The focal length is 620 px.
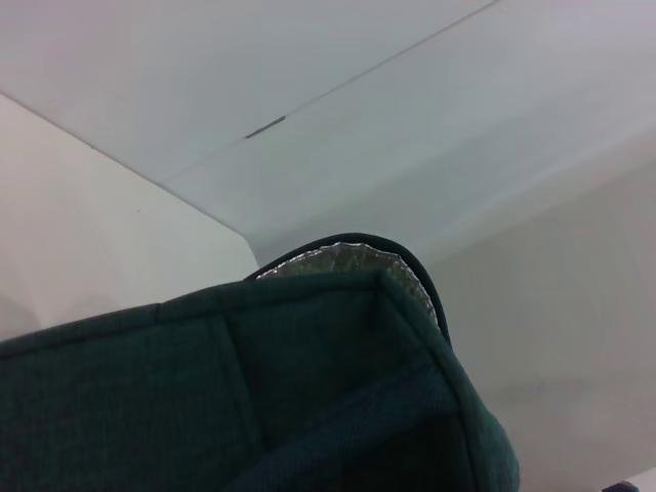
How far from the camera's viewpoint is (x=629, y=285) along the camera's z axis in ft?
4.801

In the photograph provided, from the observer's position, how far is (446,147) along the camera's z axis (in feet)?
2.754

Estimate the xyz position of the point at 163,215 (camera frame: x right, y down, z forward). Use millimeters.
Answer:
(-150, -31, 593)

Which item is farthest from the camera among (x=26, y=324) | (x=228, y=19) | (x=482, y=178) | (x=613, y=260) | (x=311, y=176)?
(x=613, y=260)

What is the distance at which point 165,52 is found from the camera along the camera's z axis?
443mm

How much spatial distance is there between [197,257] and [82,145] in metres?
0.175

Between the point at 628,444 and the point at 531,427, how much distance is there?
218 millimetres

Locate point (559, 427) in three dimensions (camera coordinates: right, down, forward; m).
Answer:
(0.560, 0.423, 1.486)

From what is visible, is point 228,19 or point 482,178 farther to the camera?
point 482,178

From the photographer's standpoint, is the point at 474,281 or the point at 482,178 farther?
the point at 474,281

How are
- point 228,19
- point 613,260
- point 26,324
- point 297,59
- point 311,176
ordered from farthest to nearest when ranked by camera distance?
1. point 613,260
2. point 311,176
3. point 297,59
4. point 228,19
5. point 26,324

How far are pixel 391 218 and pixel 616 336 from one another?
29.93 inches

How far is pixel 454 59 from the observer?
0.623m

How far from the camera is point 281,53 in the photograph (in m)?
0.498

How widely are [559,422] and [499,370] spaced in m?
0.179

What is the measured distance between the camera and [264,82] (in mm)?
525

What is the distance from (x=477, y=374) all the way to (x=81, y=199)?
1237 millimetres

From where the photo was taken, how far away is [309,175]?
74.1 cm

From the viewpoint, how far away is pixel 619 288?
1.468 m

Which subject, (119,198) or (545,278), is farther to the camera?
(545,278)

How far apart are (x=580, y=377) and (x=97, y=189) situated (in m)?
1.311

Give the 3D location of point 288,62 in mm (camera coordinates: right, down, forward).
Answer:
(-27, -153, 513)

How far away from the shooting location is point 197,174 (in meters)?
0.626
